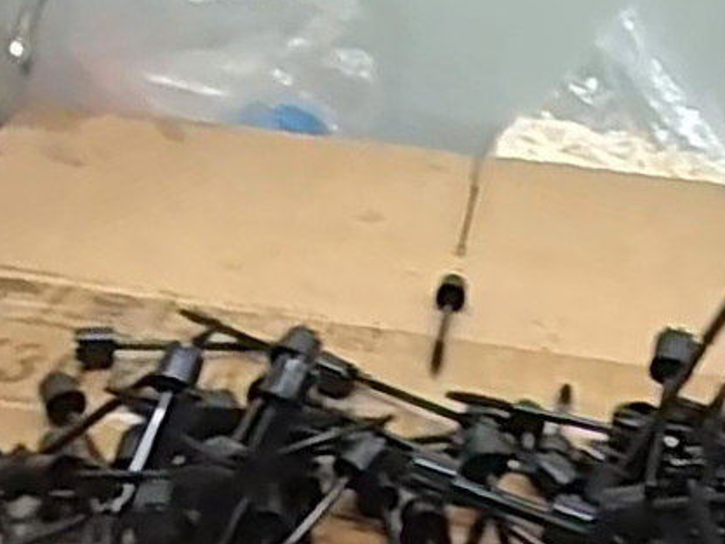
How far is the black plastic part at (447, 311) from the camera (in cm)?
53.7
